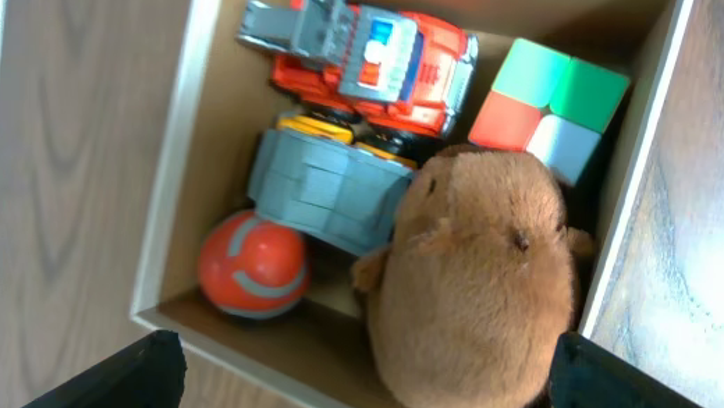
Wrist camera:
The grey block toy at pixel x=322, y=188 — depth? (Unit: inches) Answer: 8.4 in
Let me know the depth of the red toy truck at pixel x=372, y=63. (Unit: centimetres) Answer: 19.9 cm
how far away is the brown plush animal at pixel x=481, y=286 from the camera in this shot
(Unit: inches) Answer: 6.0 in
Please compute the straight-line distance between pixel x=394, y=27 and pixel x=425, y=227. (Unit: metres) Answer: 0.089 m
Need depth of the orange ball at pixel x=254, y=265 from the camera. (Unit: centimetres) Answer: 21.7 cm
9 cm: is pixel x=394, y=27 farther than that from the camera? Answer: yes
